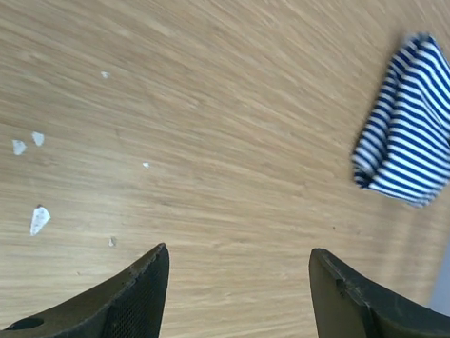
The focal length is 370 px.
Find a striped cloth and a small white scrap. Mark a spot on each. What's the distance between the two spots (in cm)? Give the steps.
Striped cloth: at (404, 160), depth ≈ 44.5 cm
Small white scrap: at (41, 217), depth ≈ 20.7 cm
Offset in the image plane ≈ 30.8 cm
Depth offset = 44.5 - 20.7 = 23.8 cm
Total distance = √(offset in the image plane² + depth offset²) = √(30.8² + 23.8²) = 38.9 cm
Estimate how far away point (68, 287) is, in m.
0.228
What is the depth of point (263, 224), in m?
0.339
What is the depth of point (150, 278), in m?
0.115
